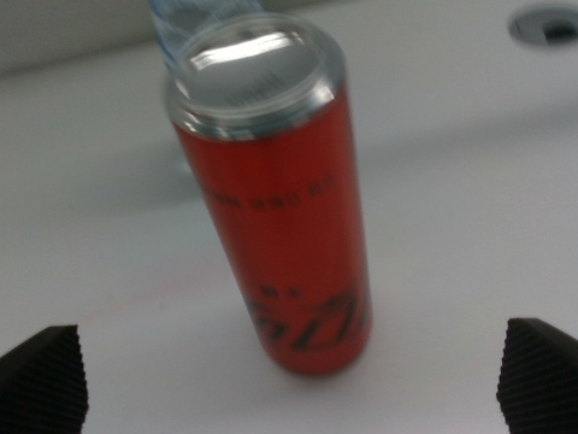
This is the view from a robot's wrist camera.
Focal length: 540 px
Determine the axial distance between the fingertips and the can @ (255, 88). Measure in cm.
6
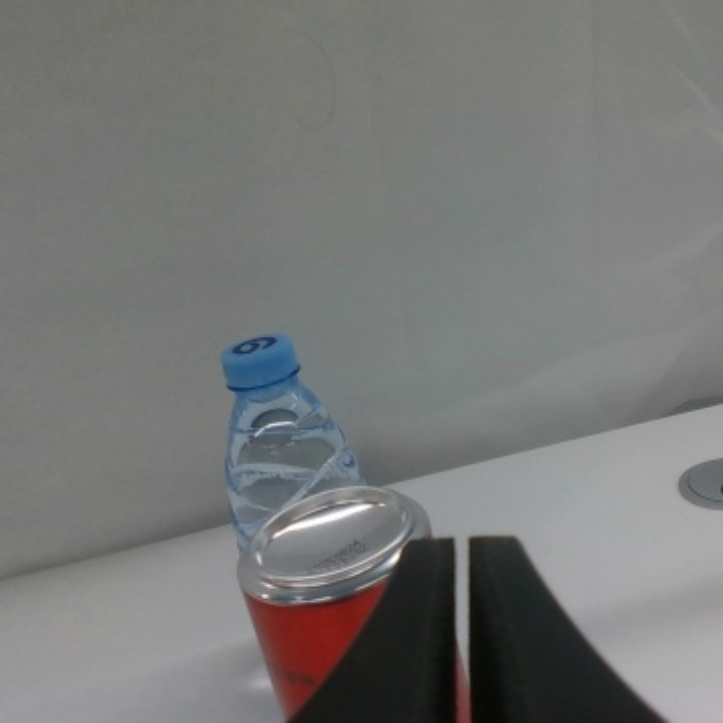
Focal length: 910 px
Determine the axial distance between the fingertips and the can @ (320, 559). Measure in cm.
15
